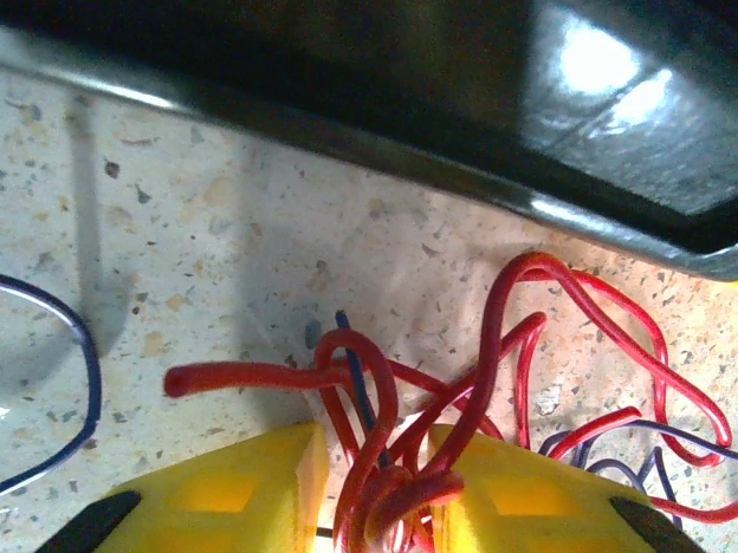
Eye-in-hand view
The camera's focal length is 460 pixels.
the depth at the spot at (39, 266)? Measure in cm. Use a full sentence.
Relative to the camera, the spot at (39, 266) sits at a depth of 6.5 cm.
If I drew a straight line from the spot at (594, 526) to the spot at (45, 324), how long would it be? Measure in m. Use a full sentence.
A straight line from the spot at (594, 526) to the spot at (45, 324) would be 0.081 m long.
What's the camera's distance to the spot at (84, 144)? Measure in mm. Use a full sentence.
The z-distance from the camera to the spot at (84, 144) is 63 mm.
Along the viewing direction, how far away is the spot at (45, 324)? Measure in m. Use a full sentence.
The z-distance from the camera to the spot at (45, 324) is 0.068 m.
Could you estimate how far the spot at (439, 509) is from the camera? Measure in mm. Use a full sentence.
The z-distance from the camera to the spot at (439, 509) is 81 mm.
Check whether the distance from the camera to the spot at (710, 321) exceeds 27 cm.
no
